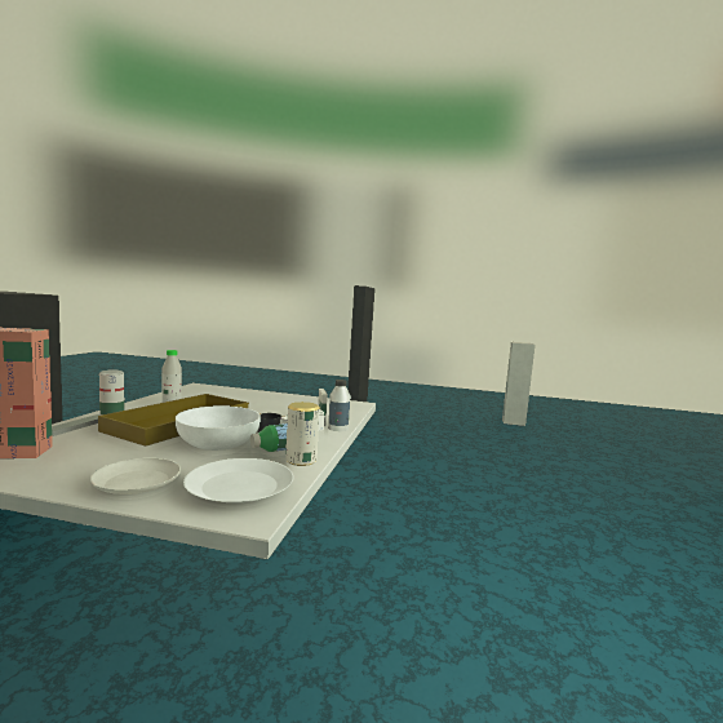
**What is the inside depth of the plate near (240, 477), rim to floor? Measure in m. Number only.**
0.015

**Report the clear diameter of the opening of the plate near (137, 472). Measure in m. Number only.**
0.138

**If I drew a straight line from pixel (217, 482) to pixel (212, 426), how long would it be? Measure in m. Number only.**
0.308

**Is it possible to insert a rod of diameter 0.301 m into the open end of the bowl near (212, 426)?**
no

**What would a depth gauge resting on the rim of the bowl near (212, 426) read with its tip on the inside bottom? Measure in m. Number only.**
0.059

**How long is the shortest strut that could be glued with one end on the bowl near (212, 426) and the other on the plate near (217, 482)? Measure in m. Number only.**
0.078

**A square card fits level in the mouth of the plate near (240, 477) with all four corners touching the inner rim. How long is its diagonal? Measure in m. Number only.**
0.183

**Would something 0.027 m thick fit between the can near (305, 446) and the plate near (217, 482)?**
yes

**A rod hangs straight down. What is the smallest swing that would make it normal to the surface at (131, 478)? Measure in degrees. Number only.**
1

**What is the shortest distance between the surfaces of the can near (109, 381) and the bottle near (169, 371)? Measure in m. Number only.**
0.165

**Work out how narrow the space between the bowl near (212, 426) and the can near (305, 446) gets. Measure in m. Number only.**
0.095

